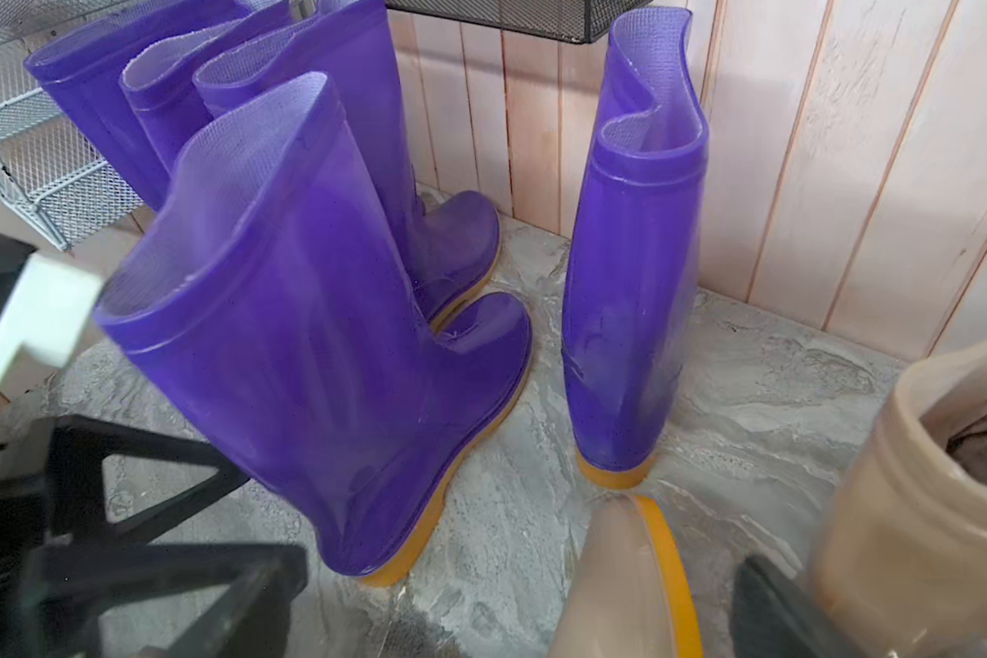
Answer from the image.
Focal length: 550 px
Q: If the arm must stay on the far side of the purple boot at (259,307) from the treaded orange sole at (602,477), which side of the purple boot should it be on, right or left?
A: left
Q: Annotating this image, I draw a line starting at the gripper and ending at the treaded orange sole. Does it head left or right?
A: right
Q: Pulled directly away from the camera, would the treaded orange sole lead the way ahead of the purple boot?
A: yes
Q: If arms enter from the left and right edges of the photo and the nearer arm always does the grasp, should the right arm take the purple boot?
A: no
